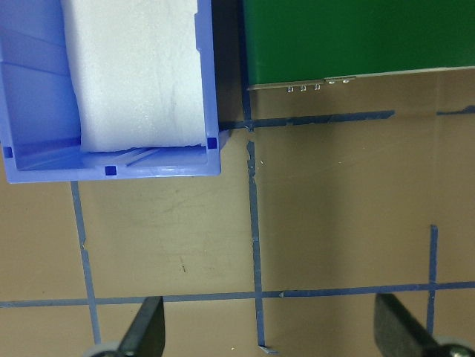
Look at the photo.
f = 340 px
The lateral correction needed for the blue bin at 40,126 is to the left.
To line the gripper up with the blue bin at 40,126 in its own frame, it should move 0.220 meters left and 0.090 meters up.
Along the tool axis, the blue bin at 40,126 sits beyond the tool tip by 0.204 meters.
